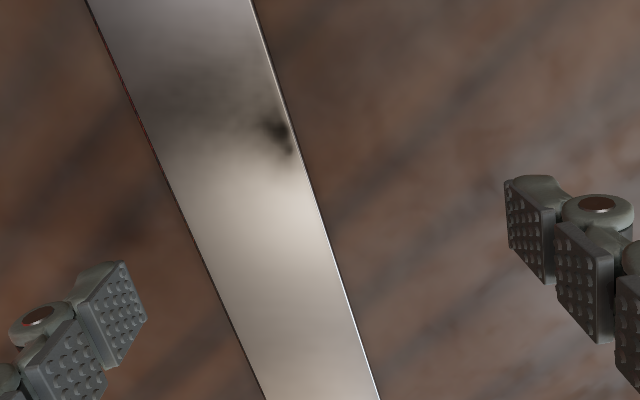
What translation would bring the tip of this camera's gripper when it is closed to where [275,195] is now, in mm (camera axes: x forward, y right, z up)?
(27, -15, 18)

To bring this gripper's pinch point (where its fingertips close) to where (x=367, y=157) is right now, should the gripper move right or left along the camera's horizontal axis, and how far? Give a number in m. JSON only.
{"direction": "right", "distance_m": 0.019}

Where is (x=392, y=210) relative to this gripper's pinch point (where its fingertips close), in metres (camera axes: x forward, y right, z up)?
(0.035, 0.029, 0.012)

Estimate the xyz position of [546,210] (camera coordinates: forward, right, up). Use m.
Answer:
(0.119, 0.056, -0.003)

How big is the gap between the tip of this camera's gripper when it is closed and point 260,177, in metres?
0.040

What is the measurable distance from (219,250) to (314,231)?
3.7 centimetres

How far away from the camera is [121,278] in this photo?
0.145 metres

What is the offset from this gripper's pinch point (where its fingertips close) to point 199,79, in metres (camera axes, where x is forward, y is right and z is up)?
(0.010, -0.038, 0.056)

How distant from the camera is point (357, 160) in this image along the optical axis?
0.176 metres

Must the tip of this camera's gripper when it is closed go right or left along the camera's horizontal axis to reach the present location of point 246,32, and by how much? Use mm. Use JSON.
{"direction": "left", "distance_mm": 22}

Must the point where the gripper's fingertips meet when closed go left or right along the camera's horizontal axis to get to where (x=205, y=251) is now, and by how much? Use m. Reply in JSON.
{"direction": "left", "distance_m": 0.042}

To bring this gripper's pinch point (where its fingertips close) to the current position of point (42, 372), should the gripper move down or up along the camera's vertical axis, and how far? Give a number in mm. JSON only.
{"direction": "down", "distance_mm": 22}

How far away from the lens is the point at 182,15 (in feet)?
0.494

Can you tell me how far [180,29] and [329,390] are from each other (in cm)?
15.9

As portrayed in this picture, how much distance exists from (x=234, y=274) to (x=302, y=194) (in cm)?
4.3

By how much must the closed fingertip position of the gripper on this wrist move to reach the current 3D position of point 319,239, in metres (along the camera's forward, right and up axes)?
(0.035, 0.001, 0.001)

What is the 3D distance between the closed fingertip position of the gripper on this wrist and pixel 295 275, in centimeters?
4.4

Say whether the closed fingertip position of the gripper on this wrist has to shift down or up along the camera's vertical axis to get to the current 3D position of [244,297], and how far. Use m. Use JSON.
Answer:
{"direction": "down", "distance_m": 0.023}

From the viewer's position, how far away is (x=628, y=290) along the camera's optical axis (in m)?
0.087

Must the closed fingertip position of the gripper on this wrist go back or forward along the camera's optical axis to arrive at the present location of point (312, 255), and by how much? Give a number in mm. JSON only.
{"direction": "forward", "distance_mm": 38}
